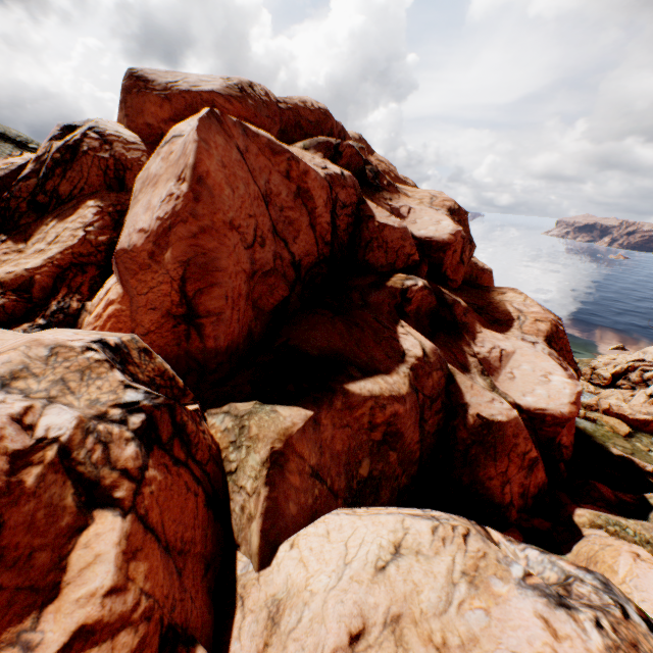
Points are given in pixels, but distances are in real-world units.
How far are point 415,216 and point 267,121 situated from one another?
16004 mm

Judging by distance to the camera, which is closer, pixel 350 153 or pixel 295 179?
pixel 295 179

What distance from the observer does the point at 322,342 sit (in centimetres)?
1731

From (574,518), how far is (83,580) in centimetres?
2496

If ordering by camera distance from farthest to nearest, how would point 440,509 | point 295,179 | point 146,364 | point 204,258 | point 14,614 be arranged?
point 295,179
point 440,509
point 204,258
point 146,364
point 14,614

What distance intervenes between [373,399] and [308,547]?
6861 millimetres

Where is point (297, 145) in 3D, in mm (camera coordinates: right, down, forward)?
(-2566, -15982, 28812)

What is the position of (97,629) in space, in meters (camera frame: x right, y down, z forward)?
(-3.24, 4.28, 4.62)

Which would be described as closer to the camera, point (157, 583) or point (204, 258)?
point (157, 583)

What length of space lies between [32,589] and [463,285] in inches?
1356

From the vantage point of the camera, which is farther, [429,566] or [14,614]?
[429,566]

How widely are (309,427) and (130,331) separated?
1034 centimetres

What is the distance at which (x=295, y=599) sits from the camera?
6891 millimetres

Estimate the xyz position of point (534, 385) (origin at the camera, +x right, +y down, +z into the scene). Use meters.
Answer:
(14.15, 4.00, 22.25)

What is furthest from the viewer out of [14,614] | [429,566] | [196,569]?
[196,569]

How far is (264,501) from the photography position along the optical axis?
8570 mm

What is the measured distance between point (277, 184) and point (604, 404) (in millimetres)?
44385

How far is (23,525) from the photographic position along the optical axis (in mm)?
4773

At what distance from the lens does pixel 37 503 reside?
5.05 meters

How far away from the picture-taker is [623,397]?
41.7 meters

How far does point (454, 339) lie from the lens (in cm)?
2377

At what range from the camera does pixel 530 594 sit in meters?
6.29

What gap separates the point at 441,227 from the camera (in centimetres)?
2900
